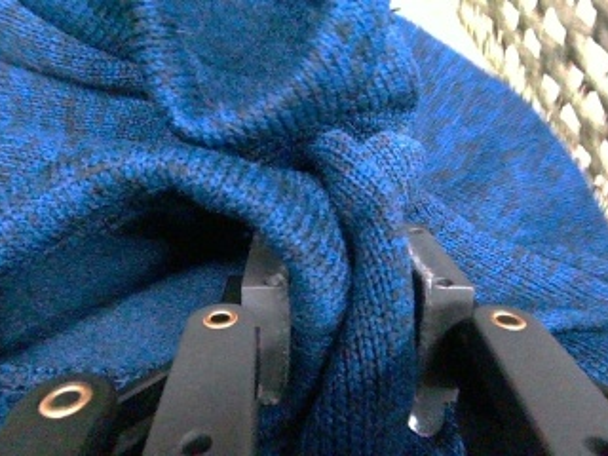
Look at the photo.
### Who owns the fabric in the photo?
I can't tell who owns it from the photo.

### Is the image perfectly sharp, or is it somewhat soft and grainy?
Somewhat soft and grainy

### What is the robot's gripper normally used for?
Gripping and holding objects

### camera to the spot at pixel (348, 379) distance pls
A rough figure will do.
73 mm

